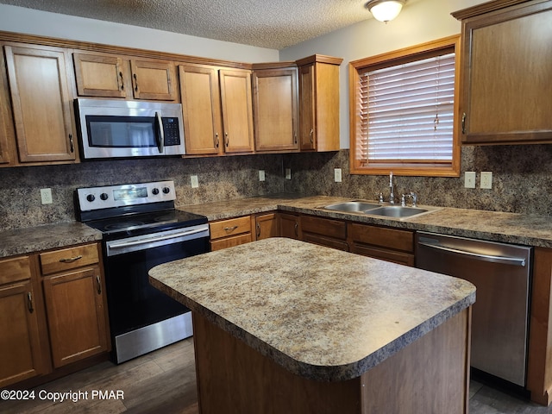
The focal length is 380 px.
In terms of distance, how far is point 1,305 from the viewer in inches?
84.8

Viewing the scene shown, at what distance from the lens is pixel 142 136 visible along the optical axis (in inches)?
112

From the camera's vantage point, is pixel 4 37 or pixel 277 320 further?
pixel 4 37

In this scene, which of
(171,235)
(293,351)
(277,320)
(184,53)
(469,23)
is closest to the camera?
(293,351)

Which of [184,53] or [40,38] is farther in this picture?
[184,53]

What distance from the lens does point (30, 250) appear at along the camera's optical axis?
2.21 metres

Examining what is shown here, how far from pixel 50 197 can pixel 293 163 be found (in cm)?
227

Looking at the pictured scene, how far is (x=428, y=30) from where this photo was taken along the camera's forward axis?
2.78 metres

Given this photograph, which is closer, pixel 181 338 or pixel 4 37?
pixel 4 37

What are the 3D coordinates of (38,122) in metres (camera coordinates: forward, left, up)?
(2.47, 1.54, 0.54)

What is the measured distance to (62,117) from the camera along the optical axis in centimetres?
255

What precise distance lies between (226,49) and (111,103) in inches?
56.3

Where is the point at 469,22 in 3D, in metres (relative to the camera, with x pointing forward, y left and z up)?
(2.22, -1.12, 1.07)

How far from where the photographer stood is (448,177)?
9.16ft

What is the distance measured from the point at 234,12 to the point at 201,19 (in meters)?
0.30

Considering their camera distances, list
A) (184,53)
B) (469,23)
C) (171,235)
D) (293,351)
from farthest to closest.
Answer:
(184,53)
(171,235)
(469,23)
(293,351)

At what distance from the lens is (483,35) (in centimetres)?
217

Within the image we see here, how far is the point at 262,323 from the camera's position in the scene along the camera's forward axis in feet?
3.48

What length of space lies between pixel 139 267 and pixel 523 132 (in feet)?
8.11

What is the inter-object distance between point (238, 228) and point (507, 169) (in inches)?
77.9

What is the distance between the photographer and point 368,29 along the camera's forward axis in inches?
125

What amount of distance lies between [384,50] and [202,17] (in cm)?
146

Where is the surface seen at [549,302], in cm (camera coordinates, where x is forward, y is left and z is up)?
(189, -135, -47)
